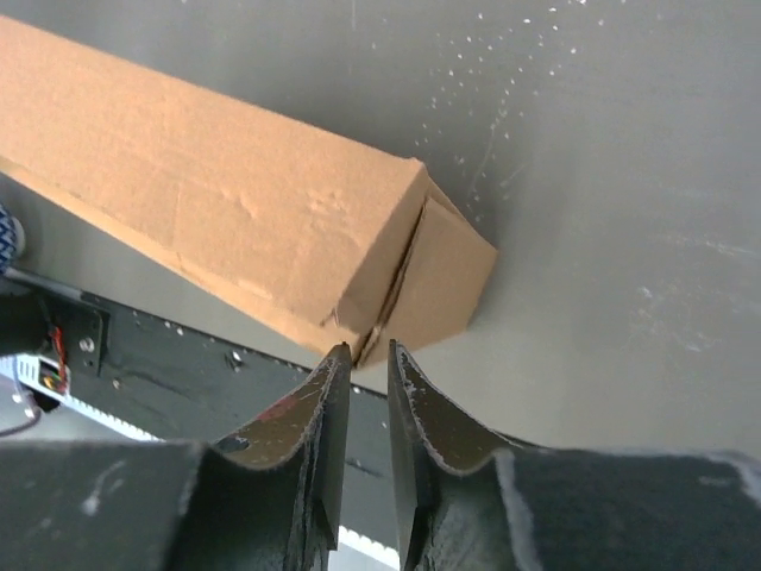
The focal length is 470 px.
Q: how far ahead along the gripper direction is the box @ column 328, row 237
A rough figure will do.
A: 3 centimetres
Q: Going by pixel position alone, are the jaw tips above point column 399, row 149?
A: no
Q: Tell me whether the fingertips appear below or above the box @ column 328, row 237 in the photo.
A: below
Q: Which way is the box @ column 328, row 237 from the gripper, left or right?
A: left
